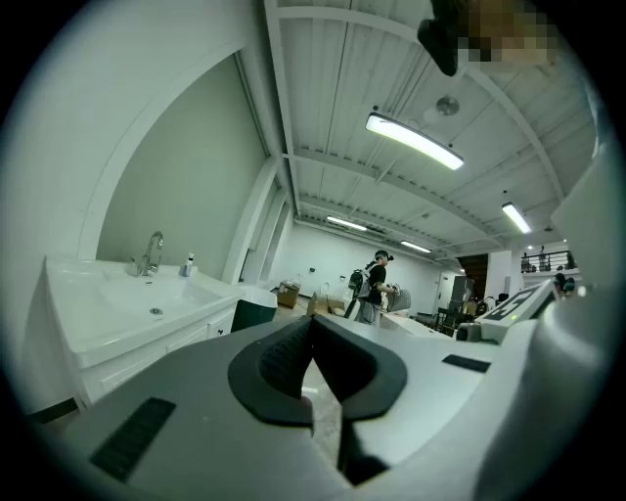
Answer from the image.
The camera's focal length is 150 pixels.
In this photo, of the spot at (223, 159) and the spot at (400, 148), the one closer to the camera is the spot at (223, 159).
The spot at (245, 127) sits 1.25 m from the camera.
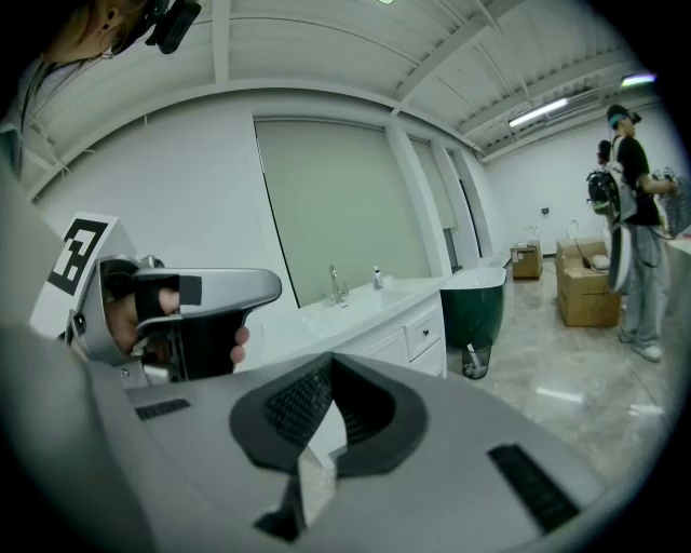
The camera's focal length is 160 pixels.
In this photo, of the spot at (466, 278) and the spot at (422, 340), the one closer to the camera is the spot at (422, 340).
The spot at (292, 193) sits 1.15 m from the camera.
